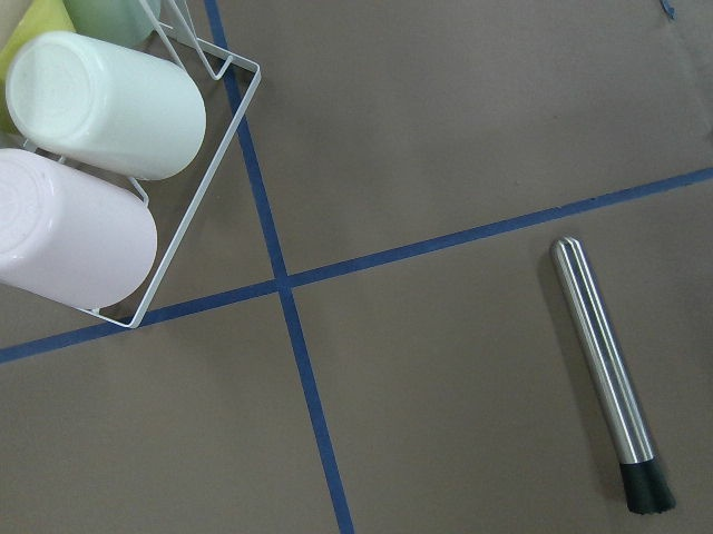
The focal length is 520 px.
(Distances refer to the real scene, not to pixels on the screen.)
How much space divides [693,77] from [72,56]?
493 mm

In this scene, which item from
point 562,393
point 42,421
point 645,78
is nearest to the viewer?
point 42,421

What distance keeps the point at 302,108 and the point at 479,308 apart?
21.6cm

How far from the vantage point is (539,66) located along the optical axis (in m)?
0.450

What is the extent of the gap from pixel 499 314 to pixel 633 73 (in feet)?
0.828

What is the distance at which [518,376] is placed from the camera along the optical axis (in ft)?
1.308

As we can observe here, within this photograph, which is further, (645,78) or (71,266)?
(645,78)

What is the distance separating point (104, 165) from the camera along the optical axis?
279 millimetres

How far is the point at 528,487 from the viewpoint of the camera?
1.259 ft

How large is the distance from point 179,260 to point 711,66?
0.494m

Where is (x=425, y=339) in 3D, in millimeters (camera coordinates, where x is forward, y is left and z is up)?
(398, -52, -54)

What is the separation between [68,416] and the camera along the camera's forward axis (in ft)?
1.195

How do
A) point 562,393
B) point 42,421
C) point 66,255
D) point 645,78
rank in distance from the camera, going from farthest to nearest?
point 645,78, point 562,393, point 42,421, point 66,255

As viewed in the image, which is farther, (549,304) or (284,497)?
(549,304)

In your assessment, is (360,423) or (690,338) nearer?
(360,423)

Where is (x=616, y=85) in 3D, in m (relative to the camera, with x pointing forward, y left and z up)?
(0.454, -0.228, 0.163)

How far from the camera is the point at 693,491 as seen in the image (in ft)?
1.292

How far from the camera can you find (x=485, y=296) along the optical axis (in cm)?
40.8

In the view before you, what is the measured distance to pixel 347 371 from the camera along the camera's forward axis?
1.272 feet

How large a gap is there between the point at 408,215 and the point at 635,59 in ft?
0.841

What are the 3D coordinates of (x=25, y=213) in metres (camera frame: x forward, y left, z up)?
(0.227, 0.146, 0.025)

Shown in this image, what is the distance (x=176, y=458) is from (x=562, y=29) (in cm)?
47.5

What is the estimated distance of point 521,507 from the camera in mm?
381
